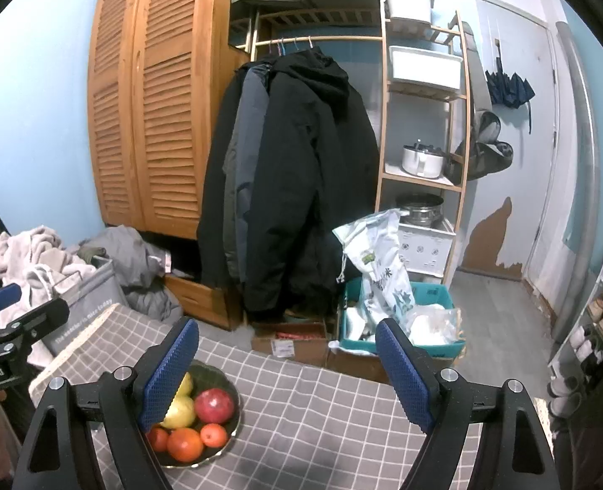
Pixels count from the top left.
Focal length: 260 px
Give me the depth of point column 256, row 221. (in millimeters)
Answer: 646 mm
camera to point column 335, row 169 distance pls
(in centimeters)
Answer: 66.0 cm
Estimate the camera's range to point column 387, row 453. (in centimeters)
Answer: 32.5 cm
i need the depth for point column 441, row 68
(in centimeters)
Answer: 54.1 cm
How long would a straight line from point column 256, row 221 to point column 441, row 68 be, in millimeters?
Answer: 708 mm
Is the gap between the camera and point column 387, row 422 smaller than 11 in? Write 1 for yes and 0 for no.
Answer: 0
